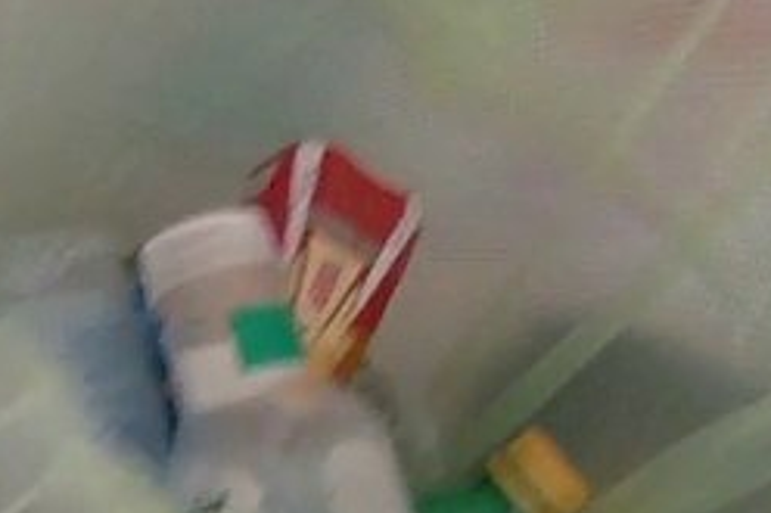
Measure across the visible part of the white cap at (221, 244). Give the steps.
True size ≈ 4.1 cm
Edges: (142, 265), (271, 231)
Apparent size = √((271 − 142)² + (265 − 231)²) = 133 px
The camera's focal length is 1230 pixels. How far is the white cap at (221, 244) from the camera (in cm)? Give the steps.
Distance = focal length × true size ÷ apparent size = 1230 × 4.1 ÷ 133 = 37.9 cm
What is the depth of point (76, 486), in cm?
17.1
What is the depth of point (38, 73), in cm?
32.7
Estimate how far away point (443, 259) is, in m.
0.44
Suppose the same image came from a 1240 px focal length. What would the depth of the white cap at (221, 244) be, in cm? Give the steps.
Distance = focal length × true size ÷ apparent size = 1240 × 4.1 ÷ 133 = 38.2 cm
